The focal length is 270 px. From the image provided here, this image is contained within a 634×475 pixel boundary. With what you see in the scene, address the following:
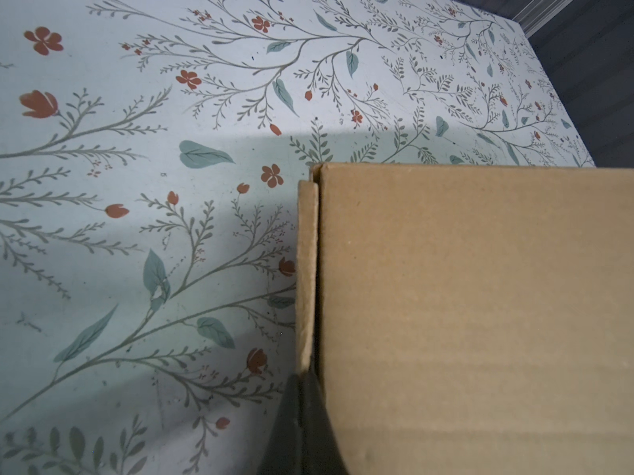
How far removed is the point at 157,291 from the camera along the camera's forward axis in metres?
0.131

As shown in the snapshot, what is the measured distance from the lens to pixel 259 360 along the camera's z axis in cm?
14.5

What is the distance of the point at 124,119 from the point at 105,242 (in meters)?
0.069

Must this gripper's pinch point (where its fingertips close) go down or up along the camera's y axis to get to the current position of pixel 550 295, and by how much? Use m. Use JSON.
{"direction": "up", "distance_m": 0.031}

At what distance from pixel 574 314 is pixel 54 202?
0.227m

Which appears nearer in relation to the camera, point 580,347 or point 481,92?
point 580,347

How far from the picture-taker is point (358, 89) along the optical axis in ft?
0.835

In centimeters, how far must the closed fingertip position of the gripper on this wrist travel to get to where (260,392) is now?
5.9

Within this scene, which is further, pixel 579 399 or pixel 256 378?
pixel 256 378

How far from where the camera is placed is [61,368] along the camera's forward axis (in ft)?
0.349

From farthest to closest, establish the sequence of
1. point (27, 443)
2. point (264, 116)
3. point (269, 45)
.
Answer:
point (269, 45), point (264, 116), point (27, 443)

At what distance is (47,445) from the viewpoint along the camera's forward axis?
3.88 inches

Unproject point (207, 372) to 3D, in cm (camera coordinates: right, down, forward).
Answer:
(-5.6, 6.4, 13.2)

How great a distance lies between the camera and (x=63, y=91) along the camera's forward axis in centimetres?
13.6

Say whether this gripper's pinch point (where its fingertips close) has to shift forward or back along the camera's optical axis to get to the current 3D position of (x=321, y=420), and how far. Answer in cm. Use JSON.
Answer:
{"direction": "back", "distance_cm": 2.2}

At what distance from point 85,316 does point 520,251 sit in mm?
187

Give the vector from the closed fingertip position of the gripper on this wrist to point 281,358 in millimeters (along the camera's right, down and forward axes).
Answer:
(-14, 14, 58)

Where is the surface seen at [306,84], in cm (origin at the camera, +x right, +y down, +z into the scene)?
(-0.9, -12.0, 22.5)

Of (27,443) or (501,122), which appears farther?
(501,122)

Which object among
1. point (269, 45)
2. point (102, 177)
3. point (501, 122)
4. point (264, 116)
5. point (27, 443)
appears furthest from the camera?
point (501, 122)

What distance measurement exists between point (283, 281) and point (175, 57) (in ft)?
0.517

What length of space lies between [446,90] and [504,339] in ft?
1.039

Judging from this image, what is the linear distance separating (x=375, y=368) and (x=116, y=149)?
16.5 cm

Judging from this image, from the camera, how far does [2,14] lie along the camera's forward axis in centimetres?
13.3

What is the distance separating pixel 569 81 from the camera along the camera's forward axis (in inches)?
22.22

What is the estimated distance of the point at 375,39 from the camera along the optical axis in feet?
0.960

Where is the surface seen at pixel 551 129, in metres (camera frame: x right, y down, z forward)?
(0.371, -0.161, 0.450)
